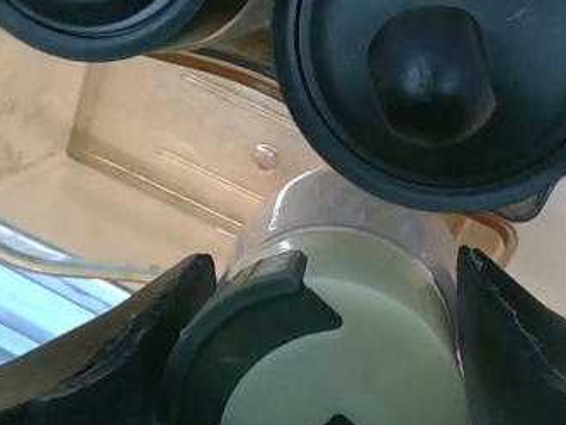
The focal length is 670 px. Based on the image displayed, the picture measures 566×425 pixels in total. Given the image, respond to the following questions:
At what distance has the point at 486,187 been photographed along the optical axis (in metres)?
0.114

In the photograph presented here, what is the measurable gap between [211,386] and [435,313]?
38 mm

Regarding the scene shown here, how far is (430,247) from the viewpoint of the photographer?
5.36 inches

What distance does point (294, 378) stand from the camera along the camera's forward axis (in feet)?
0.349

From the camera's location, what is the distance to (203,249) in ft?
0.886

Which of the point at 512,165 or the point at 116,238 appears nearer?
the point at 512,165

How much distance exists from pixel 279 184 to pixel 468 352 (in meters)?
0.131

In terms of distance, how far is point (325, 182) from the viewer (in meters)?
0.154

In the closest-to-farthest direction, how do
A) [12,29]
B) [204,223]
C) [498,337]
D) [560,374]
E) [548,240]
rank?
[560,374]
[498,337]
[12,29]
[548,240]
[204,223]

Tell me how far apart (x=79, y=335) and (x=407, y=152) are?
59mm

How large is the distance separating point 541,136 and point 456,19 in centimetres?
2.9

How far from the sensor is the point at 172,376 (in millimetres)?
109

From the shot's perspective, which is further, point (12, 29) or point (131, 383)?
point (12, 29)

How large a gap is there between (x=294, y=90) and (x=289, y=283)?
1.33 inches

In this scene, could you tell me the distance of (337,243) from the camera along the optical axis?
120 mm

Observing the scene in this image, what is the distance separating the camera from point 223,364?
0.108 meters

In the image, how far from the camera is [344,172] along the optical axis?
11.9 centimetres

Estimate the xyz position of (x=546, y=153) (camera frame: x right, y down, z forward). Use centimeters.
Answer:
(4.5, -1.0, 10.9)

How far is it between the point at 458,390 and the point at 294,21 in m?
0.066

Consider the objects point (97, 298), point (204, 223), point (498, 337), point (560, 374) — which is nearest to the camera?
point (560, 374)

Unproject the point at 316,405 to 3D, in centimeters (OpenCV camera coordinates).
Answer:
(0.6, 3.0, 10.7)

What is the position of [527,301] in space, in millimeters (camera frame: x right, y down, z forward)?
(40, 15, 106)

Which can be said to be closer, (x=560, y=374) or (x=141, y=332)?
(x=560, y=374)
